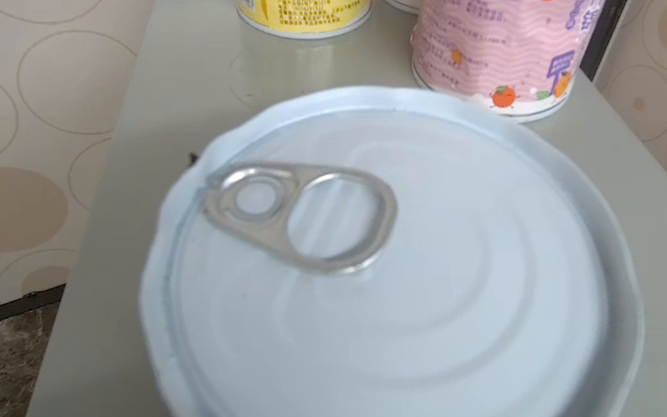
[request] Estimate the distance from the camera to the pink can seen at <510, 10>.
[A] 0.099 m [B] 0.157 m [C] 0.249 m [D] 0.062 m
[reply] B
[request] Please estimate how far the pink can seen at <510, 10> lies from the spot at <642, 397>.
[A] 0.055 m [B] 0.120 m
[reply] B
[request] Please tell me the depth of the spot at <642, 397> as seen from the camera.
[A] 0.074 m [B] 0.117 m [C] 0.186 m
[reply] B
